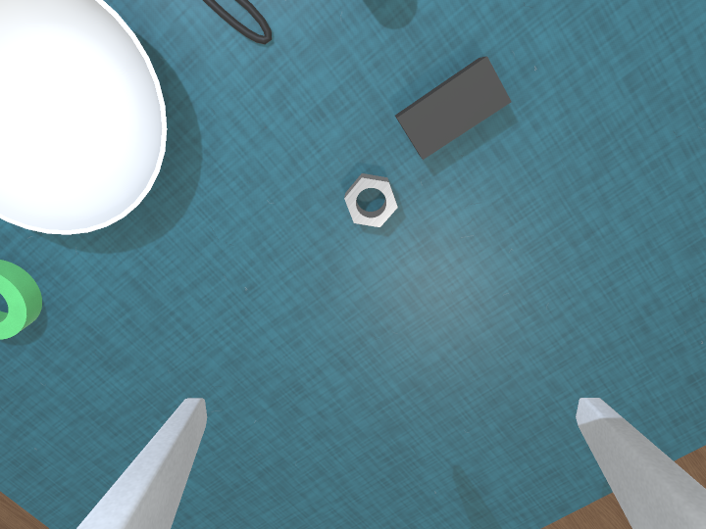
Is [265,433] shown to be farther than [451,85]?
Yes

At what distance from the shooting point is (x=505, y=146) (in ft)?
1.092

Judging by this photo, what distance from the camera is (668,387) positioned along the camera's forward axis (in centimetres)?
39.9

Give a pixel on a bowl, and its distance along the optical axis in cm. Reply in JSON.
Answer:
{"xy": [75, 117], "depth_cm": 32.7}

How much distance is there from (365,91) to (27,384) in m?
0.366

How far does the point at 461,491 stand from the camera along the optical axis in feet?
1.449

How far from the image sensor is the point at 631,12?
0.993 feet

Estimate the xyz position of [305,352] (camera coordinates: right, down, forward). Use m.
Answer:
(-0.038, 0.071, 0.393)

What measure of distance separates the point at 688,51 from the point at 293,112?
0.843 ft

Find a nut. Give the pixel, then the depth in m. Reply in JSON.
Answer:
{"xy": [376, 215], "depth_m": 0.339}

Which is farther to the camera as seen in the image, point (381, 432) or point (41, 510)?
point (41, 510)

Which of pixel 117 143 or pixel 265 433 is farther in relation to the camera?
pixel 265 433

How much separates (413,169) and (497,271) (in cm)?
10.1

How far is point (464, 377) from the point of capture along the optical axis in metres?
0.399

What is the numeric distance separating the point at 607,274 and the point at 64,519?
1.744 feet

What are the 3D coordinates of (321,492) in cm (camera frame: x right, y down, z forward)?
(-2.9, 20.9, 44.5)

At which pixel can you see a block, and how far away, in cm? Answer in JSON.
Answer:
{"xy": [453, 107], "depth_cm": 30.2}

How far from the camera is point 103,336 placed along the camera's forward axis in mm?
391

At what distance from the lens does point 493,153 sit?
335 millimetres

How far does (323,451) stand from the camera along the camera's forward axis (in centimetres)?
42.8
